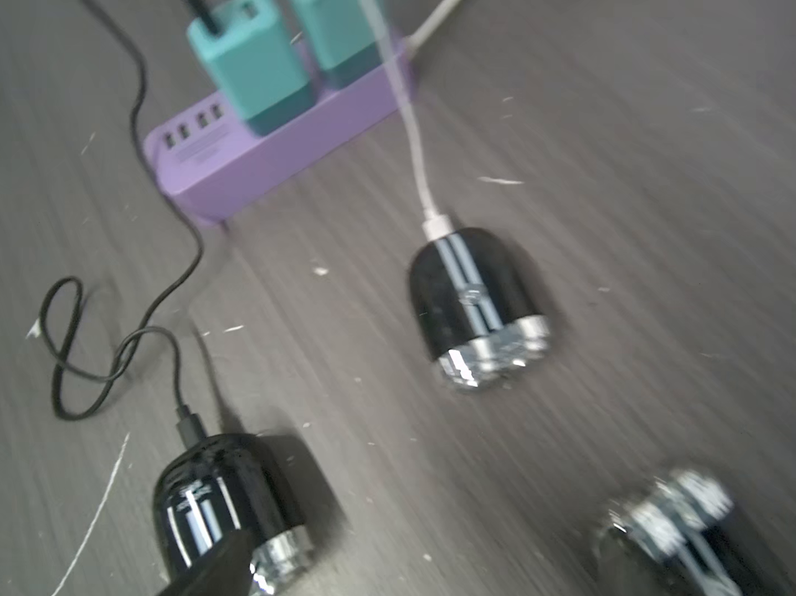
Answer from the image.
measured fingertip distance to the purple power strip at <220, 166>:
213 mm
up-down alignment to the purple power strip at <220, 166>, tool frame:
up: 73 mm
